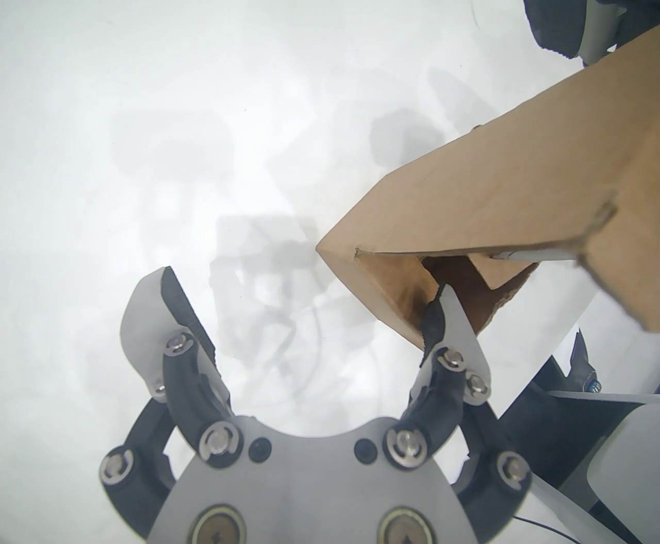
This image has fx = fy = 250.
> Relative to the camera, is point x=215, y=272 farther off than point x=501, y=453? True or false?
true
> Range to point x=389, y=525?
45 millimetres
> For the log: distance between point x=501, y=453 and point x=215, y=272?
165 millimetres
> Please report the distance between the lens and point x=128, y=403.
164 millimetres
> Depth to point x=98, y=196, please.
145 millimetres
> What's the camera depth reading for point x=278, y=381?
185 millimetres
